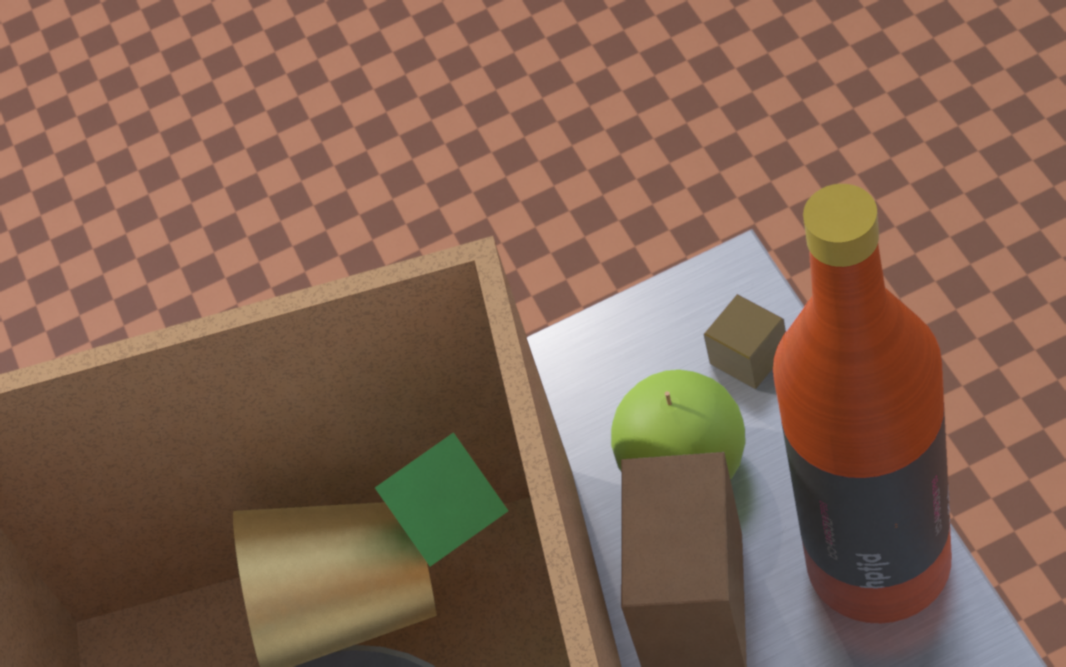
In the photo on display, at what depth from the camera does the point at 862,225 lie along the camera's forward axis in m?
0.85

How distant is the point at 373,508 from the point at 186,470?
10.0 centimetres

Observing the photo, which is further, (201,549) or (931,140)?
(931,140)

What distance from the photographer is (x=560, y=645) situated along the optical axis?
3.630 ft

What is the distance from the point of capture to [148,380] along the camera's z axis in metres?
1.01

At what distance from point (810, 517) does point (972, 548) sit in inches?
40.78

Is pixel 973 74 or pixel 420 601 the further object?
pixel 973 74

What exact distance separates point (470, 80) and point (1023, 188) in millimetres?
655

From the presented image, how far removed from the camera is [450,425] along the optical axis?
3.576ft

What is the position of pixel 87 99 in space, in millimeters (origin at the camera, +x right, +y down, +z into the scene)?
(-546, -286, 2569)

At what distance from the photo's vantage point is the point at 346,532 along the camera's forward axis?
3.414 ft

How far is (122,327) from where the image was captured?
7.736ft

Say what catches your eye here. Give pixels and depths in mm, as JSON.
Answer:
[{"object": "block", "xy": [441, 499], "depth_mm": 998}, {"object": "box", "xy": [682, 562], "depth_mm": 1024}]

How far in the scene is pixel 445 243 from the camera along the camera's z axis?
2338 mm

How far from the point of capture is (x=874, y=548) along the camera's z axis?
1016 mm

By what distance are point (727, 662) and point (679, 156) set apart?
1.33 meters

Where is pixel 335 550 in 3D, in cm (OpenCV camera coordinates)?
(-9.8, 10.7, 103.4)
